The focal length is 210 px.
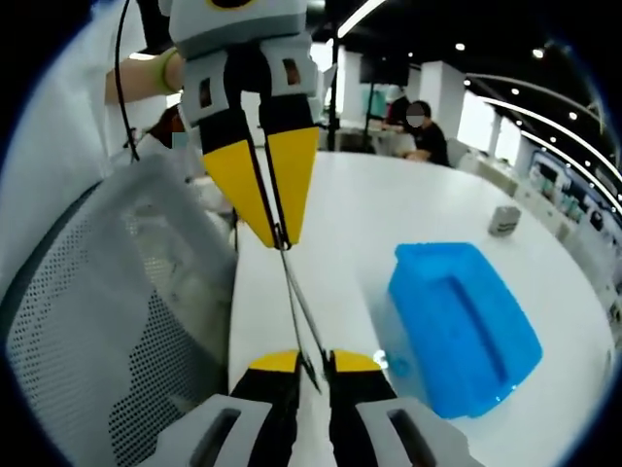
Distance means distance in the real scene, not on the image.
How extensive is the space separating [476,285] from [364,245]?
157 millimetres

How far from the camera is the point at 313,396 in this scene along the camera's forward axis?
126mm

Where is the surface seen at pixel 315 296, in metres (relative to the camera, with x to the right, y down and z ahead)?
(0.001, 0.048, 0.202)

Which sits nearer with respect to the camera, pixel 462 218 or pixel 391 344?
pixel 391 344

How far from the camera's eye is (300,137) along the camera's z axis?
73 mm

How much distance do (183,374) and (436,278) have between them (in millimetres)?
288

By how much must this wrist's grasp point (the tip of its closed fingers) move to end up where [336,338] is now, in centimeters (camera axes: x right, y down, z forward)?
(1.6, 1.6, 4.2)

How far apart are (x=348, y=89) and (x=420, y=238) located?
13.342 ft

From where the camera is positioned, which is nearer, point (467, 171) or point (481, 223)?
point (481, 223)

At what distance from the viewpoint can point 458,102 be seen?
2.178 meters

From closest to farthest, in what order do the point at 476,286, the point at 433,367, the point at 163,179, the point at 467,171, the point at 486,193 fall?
the point at 433,367 < the point at 163,179 < the point at 476,286 < the point at 486,193 < the point at 467,171

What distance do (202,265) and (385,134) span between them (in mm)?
2139

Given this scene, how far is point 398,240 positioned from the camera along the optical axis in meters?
0.285

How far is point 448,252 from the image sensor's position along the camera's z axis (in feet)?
0.643

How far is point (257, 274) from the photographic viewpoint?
219 mm

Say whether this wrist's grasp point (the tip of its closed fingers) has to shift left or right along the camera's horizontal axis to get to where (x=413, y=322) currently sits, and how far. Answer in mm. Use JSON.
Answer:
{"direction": "right", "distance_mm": 84}

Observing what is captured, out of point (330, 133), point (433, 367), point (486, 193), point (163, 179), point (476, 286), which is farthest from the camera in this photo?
point (330, 133)

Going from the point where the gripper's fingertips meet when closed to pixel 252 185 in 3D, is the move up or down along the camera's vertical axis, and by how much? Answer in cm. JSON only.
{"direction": "up", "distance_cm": 8.5}

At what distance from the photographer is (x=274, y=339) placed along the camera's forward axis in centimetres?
16.2

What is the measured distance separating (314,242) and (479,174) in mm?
2918

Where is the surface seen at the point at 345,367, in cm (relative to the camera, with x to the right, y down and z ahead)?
(1.4, 5.4, 8.1)

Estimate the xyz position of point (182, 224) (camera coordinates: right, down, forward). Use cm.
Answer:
(-13.6, -2.5, 18.2)

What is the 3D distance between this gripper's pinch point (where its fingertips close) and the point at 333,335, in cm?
4.8

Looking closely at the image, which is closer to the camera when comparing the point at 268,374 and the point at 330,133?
the point at 268,374

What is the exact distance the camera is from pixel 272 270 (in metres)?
0.225

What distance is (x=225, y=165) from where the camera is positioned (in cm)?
7.1

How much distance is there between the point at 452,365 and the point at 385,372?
59 millimetres
